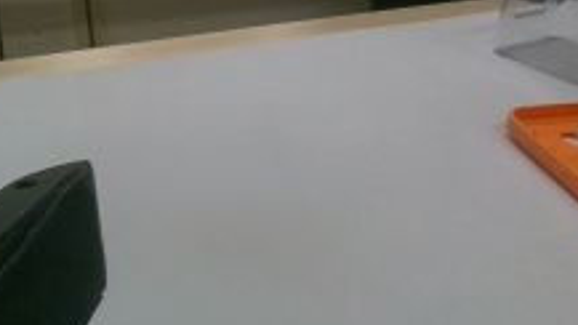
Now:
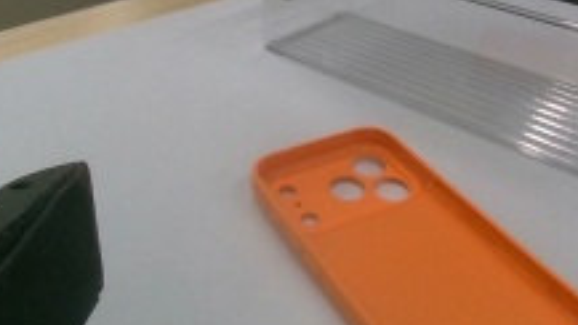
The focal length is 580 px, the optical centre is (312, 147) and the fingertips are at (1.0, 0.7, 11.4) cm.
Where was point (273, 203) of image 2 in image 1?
[529, 134]
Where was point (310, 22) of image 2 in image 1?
[530, 39]
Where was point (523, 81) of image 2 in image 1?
out of view
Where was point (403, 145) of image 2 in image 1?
out of view
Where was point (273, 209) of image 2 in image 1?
[528, 137]
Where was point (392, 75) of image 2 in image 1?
out of view
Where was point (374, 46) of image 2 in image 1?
out of view
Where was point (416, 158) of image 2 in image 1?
out of view
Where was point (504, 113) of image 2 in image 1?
out of view
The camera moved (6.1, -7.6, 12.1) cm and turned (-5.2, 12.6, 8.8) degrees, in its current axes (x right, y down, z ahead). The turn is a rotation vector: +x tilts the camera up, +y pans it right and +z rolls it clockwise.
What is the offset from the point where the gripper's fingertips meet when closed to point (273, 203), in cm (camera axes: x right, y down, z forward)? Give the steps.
Same point in image 1: (529, 134)
Lens distortion: small
Corrected for the turn = (529, 134) rotated by (5.2, -12.6, -8.8) degrees = (386, 61)
Shift in y = 61 - 203 = -142 px
Pixels from centre = 61 - 147 = -86 px
Depth = (focal length * move down - pixels from centre * move ahead) / shift = (580 * (-7.6) - (-86) * 12.1) / (-142) = (-4408 - (-1040.6)) / (-142) = -3367.4 / (-142) = 23.7 cm
Right of the camera = (x - centre x) * depth / focal length = (273 - 312) * 23.7 / 580 = -1.6 cm
Down from the camera = (y - centre y) * depth / focal length = (203 - 147) * 23.7 / 580 = 2.3 cm
From the fingertips = (right, down, depth) - fingertips = (-1.6, 2.3, 23.7) - (1.0, 0.7, 11.4) = (-2.6, 1.6, 12.3) cm
Between the fingers? no
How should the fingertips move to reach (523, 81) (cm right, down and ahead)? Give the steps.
Same point in image 1: out of view, so can't triangulate
Estimated depth ≈ 28.4 cm
Right of the camera = (x - centre x) * depth / focal length = (523 - 312) * 28.4 / 580 = 10.3 cm
Down from the camera = (y - centre y) * depth / focal length = (81 - 147) * 28.4 / 580 = -3.2 cm
From the fingertips = (right, down, depth) - fingertips = (10.3, -3.2, 28.4) - (1.0, 0.7, 11.4) = (9.3, -3.9, 17.0) cm
Between the fingers? no
